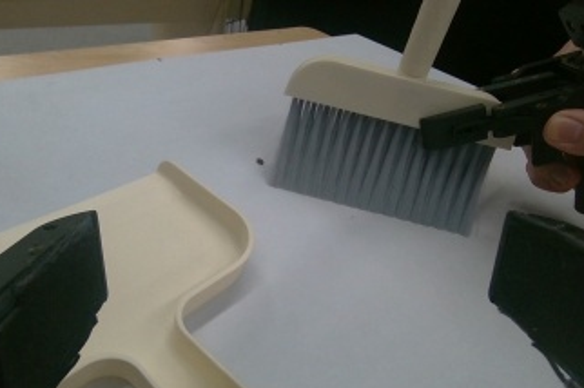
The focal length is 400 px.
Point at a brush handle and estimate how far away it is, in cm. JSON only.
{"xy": [414, 67], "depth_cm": 25.6}
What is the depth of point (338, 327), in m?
0.20
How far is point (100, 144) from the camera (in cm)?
28.8
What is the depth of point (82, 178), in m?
0.26
